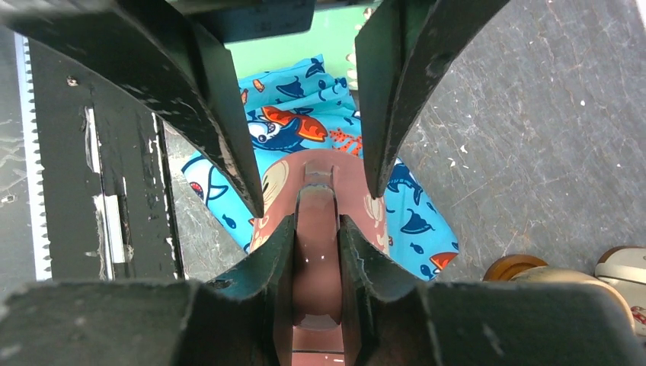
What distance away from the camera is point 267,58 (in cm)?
38.8

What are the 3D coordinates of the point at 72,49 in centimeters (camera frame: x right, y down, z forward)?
(-5.0, -2.7, 6.6)

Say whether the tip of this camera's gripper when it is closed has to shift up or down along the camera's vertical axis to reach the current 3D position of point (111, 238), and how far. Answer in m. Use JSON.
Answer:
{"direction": "down", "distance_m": 0.038}

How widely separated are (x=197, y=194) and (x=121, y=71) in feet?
0.927

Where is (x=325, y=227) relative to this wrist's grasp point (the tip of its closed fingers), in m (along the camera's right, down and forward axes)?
(0.003, 0.000, -0.022)

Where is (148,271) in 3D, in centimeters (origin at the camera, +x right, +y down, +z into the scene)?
(-17.7, 8.9, 33.4)

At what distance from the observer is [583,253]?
418mm

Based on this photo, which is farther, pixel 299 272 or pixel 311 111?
pixel 311 111

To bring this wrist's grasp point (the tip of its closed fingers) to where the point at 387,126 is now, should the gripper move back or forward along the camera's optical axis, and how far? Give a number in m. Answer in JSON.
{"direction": "back", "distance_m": 0.031}

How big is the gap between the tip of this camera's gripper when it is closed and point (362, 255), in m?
0.057

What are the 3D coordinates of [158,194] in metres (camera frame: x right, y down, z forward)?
(-0.172, 0.011, 0.348)

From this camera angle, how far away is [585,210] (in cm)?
42.9

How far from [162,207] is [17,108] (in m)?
0.178

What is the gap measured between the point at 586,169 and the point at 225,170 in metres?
0.505

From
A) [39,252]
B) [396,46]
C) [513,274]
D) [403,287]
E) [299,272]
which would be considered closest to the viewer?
[403,287]

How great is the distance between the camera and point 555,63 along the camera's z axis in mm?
459

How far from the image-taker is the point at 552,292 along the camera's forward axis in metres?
0.033

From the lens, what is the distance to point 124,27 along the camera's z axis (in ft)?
0.204

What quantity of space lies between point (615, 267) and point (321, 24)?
42.3cm

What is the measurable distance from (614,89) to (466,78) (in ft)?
0.761

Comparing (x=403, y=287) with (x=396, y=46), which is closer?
(x=403, y=287)

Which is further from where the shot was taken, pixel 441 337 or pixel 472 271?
pixel 472 271

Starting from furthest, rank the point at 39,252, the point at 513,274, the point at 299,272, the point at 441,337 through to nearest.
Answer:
the point at 513,274 → the point at 39,252 → the point at 299,272 → the point at 441,337

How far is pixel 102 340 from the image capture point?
0.031m

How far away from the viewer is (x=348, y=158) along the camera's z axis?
0.202m

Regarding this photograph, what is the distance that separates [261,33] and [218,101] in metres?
0.040

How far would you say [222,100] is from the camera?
0.111 metres
